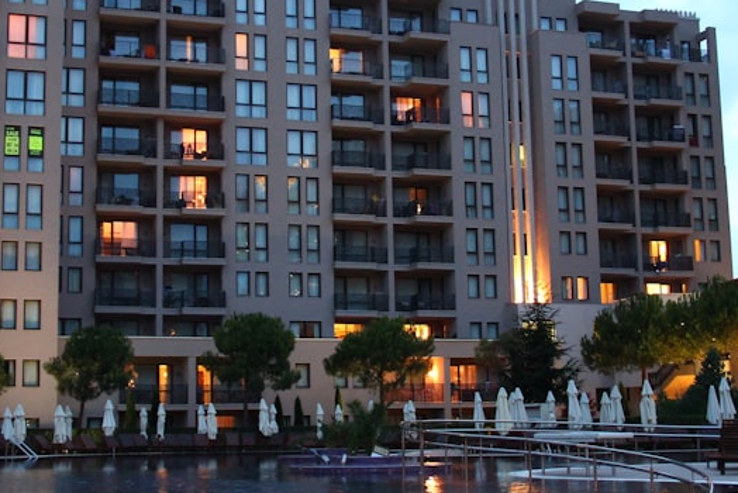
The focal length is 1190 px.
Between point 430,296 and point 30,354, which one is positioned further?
point 430,296

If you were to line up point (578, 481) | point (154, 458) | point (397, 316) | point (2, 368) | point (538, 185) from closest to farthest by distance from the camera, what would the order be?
point (578, 481), point (154, 458), point (2, 368), point (397, 316), point (538, 185)

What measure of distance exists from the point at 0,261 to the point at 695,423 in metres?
31.5

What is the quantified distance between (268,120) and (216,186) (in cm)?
464

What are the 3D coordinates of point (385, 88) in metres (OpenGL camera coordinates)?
(0.91, 9.05, -67.82)

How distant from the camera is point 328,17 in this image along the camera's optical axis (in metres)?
67.4

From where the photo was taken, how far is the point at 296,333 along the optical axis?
63833mm

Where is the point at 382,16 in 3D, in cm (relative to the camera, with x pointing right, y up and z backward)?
(75, 1318, -6790)

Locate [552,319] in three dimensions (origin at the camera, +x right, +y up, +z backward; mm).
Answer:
(9985, -3939, -65657)

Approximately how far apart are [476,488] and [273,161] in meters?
44.1

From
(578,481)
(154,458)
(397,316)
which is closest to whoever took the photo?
(578,481)

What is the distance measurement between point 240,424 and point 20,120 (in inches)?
737

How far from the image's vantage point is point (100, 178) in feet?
205

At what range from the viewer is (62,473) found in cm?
2940

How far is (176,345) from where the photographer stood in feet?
196

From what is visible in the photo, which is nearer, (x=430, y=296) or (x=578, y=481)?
(x=578, y=481)

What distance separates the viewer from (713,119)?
259 ft

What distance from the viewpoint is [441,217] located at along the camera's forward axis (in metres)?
67.1

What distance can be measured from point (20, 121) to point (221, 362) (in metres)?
15.0

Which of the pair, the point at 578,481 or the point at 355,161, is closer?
the point at 578,481

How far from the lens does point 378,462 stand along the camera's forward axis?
2937cm

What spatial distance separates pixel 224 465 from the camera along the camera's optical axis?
113 ft

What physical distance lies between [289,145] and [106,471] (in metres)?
36.4
